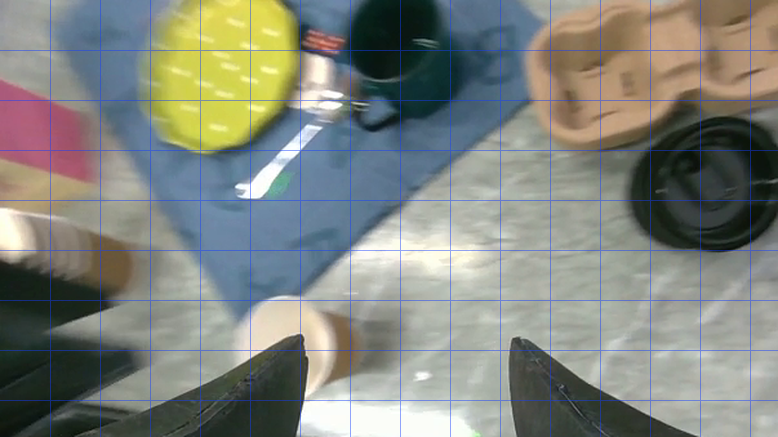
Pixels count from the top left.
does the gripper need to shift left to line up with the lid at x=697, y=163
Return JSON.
{"answer": false}
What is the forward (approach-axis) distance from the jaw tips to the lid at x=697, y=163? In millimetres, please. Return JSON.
{"answer_mm": 222}
